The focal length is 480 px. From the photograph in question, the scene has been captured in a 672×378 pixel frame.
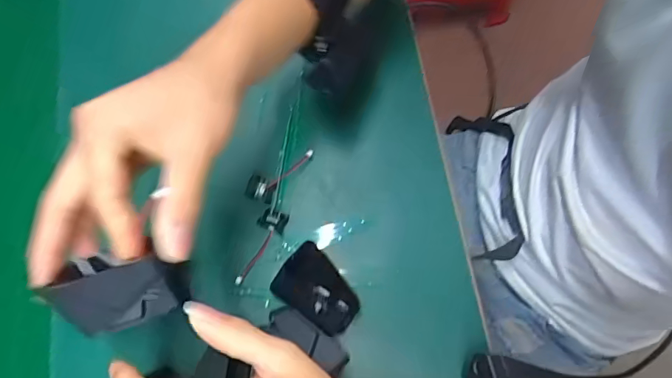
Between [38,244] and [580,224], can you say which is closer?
[38,244]

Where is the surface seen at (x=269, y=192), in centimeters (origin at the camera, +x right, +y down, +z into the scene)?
(-5.7, 0.3, 40.8)

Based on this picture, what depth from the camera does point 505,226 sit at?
0.486m

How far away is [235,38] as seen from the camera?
27.9 cm

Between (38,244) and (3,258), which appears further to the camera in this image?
(3,258)

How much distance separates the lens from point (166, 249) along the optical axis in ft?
0.798

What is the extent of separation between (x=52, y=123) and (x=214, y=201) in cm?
37.8

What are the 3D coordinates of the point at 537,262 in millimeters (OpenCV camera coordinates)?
(198, 72, 468)

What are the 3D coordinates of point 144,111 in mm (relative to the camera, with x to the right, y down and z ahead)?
(-99, -40, 247)

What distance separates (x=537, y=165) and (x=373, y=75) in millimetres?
176

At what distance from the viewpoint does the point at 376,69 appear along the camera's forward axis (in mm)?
421

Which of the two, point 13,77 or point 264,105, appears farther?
point 13,77

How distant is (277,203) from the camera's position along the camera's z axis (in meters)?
0.410

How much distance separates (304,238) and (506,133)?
11.10 inches

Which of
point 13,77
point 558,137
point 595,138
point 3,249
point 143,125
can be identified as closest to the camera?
point 143,125

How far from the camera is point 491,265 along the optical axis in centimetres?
49.3

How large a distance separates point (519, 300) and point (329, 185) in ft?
0.774

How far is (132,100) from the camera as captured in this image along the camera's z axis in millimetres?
245

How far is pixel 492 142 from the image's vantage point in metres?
0.541

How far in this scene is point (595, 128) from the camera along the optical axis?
374 mm

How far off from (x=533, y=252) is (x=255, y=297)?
270mm

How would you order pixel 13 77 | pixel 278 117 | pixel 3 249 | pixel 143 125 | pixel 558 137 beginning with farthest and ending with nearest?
pixel 3 249
pixel 13 77
pixel 278 117
pixel 558 137
pixel 143 125
